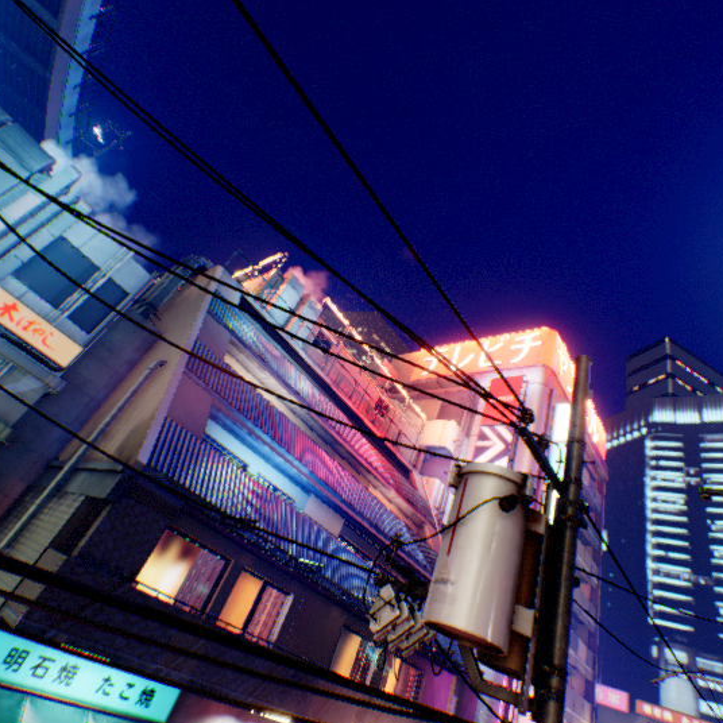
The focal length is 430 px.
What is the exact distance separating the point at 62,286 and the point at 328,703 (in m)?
13.4

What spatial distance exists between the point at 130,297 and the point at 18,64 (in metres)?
22.7

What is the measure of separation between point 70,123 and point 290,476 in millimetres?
28875

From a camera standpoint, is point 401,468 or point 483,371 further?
point 483,371

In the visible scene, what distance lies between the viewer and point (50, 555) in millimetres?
8594

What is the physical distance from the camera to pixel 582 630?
32945 mm

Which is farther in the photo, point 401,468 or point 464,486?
point 401,468

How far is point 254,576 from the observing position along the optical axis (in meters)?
12.9

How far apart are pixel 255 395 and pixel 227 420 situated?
54.8 inches

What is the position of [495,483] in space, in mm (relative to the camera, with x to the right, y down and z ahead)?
(1395, 1266, 4421)

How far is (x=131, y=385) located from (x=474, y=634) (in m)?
12.7

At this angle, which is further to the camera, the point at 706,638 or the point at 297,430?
the point at 706,638

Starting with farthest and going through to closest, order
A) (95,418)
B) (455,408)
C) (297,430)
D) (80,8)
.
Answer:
(455,408) → (80,8) → (297,430) → (95,418)

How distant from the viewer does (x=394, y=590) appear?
4973 millimetres

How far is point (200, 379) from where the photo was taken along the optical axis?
1286 centimetres

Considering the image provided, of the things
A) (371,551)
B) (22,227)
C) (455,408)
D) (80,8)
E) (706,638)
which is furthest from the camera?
(706,638)

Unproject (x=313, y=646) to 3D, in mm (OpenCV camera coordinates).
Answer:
(-1492, 8998, 13556)

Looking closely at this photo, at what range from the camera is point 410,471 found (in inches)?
1054

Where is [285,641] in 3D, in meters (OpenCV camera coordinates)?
(-2.25, 8.34, 12.82)

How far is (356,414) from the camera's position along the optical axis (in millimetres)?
23736

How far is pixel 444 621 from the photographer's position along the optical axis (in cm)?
375

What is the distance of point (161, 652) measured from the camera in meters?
9.04

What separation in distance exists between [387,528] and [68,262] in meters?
15.0
